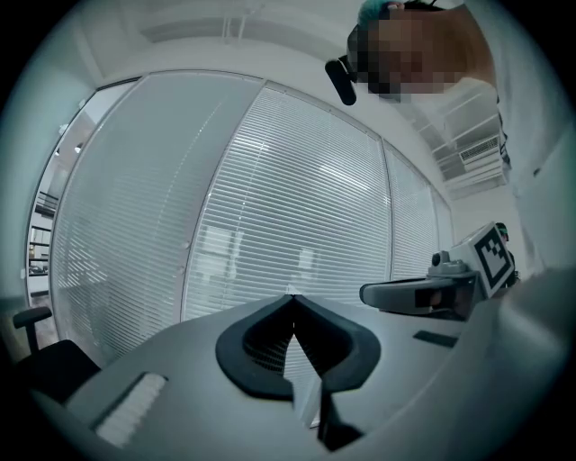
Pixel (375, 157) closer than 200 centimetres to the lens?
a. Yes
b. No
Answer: a. Yes
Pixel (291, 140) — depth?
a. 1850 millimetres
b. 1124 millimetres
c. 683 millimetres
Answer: c. 683 millimetres
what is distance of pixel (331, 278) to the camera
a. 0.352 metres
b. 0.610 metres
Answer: b. 0.610 metres
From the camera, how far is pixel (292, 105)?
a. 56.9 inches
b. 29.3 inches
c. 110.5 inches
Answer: b. 29.3 inches
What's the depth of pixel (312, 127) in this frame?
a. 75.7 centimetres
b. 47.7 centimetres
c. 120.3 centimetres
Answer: a. 75.7 centimetres
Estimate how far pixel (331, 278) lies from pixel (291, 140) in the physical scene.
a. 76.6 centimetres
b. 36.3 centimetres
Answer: a. 76.6 centimetres
